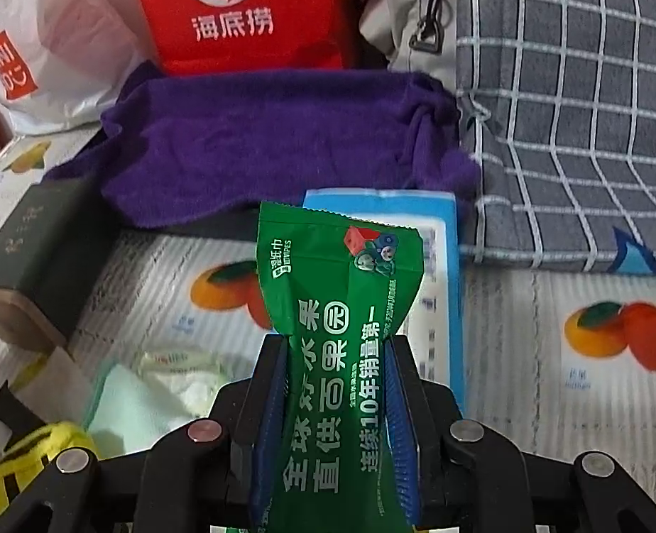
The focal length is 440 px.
[request] Report the depth value at the spot at pixel (148, 46). Give it in mm.
[reply] 468 mm
[request] Report the depth value at the checked cushion at (590, 74). Give it in mm.
[reply] 293 mm
[request] Report the depth value at the spot at pixel (141, 409). Give it in mm.
[reply] 199 mm
[request] Report the depth value at the spot at pixel (50, 232). Give it in mm.
[reply] 260 mm
[request] Report the depth value at the spot at pixel (14, 326). Give it in mm.
[reply] 247 mm
